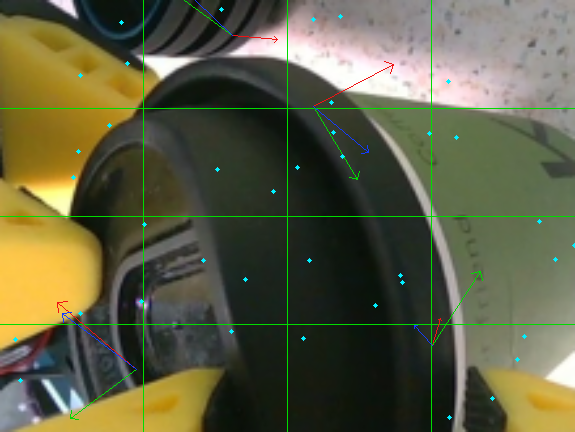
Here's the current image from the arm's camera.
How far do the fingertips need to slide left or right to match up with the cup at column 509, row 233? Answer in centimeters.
2.7 cm to the right.
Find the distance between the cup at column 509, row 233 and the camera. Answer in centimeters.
11.4 cm.
